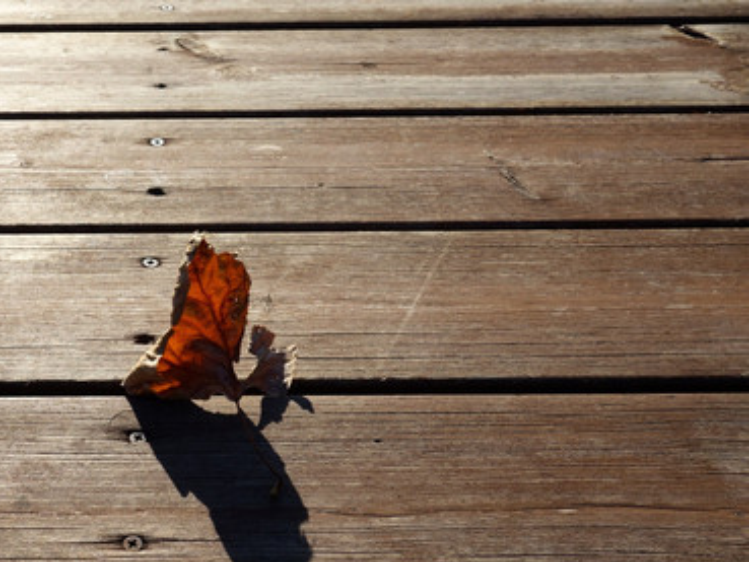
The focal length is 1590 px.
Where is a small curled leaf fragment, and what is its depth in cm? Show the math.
Position in the image: (210, 335)
Endpoints: (201, 398), (220, 254)
Size in the image = √((220 − 201)² + (398 − 254)²) = 145 px
True size ≈ 6.4 cm
Distance = focal length × true size / size in the image = 1590 × 6.4 / 145 = 70.2 cm
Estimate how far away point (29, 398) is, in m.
0.71
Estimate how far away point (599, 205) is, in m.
0.84
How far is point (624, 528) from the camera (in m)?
0.66
